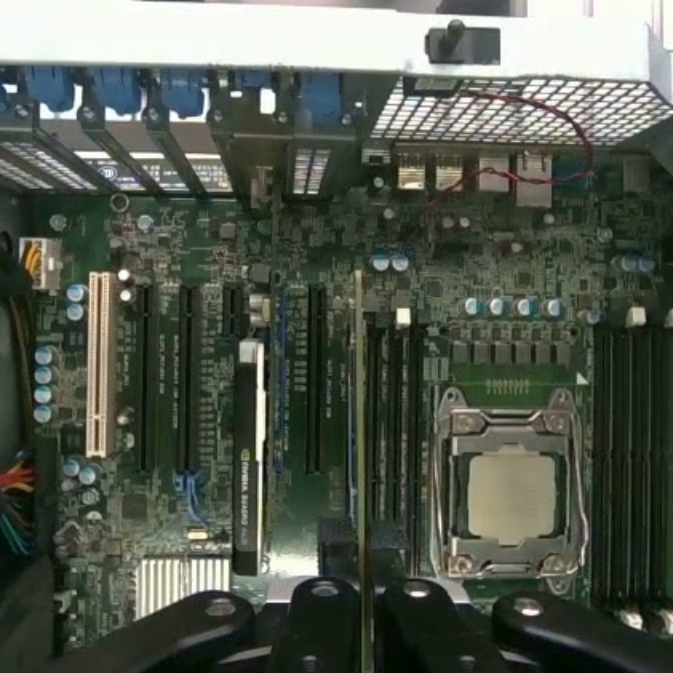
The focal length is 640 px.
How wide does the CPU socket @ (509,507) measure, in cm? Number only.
7.4

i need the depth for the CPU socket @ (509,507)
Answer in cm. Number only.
30.6

